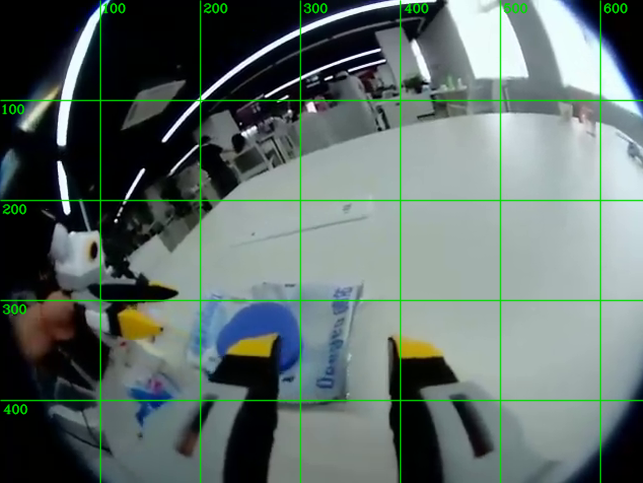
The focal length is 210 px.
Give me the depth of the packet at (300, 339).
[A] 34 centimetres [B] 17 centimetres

B

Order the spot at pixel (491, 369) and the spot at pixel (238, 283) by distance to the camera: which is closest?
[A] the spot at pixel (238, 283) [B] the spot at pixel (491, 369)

B

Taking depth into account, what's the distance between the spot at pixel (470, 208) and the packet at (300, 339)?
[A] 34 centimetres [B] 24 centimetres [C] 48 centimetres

B

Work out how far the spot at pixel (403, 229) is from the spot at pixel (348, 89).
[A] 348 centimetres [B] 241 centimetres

B

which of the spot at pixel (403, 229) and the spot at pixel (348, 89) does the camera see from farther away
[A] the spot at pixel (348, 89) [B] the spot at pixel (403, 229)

A

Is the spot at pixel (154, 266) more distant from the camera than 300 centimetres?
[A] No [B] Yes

A

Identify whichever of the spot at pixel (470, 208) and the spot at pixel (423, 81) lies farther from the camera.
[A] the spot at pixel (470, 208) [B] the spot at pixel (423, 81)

B

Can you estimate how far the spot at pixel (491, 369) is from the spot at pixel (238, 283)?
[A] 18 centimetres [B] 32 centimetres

B

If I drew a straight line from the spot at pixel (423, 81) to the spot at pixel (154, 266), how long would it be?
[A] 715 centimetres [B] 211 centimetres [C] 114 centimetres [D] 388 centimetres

D

